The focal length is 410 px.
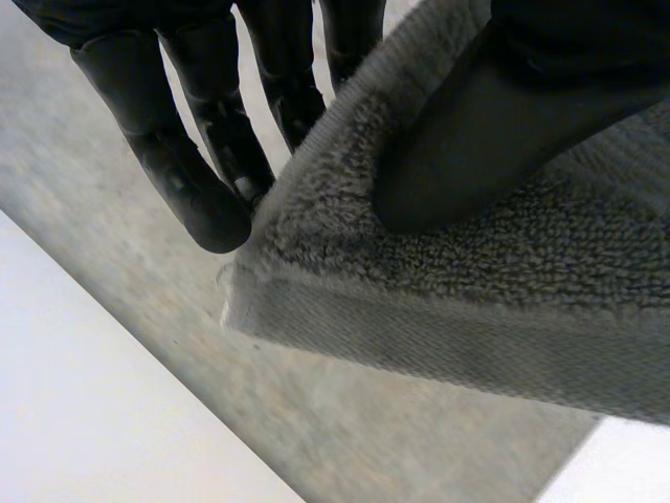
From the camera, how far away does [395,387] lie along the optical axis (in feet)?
2.102

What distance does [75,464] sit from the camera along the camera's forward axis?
598 mm

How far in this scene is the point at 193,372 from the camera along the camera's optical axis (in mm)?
660

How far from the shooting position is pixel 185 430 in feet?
2.041

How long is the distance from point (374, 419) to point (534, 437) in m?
0.244

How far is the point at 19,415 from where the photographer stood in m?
0.597

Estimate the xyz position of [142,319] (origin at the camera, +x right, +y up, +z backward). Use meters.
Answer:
(-0.311, -0.103, -0.659)

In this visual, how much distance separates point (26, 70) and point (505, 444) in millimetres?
956

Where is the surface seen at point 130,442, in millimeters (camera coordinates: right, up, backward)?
(-307, -280, -608)

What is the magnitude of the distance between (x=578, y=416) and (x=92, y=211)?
82.1 cm

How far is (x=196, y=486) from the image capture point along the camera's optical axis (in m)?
0.600

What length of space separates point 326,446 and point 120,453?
306mm

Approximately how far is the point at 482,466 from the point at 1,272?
786 mm

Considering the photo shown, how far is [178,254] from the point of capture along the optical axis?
653 millimetres

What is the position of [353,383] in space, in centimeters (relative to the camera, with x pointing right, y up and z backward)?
(2.7, -20.1, -64.5)

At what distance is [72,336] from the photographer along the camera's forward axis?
62.1 centimetres

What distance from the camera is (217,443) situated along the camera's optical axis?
62.6 cm

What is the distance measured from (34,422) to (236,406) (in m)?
0.289
